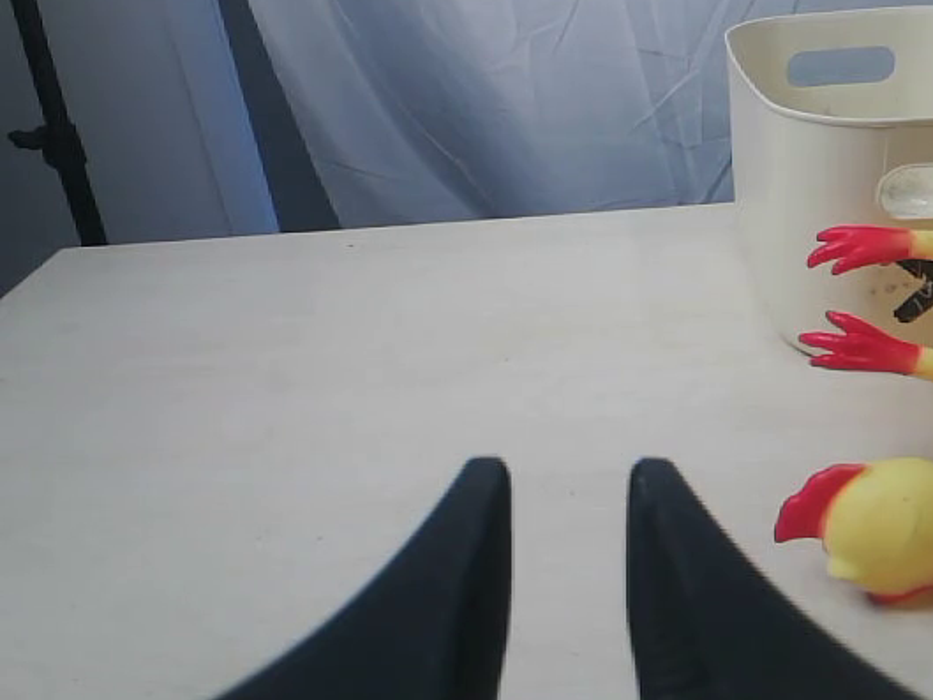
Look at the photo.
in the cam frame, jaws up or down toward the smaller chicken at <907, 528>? Down
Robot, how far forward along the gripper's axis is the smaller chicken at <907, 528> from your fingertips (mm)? About 159 millimetres
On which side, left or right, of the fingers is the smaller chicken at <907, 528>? Right
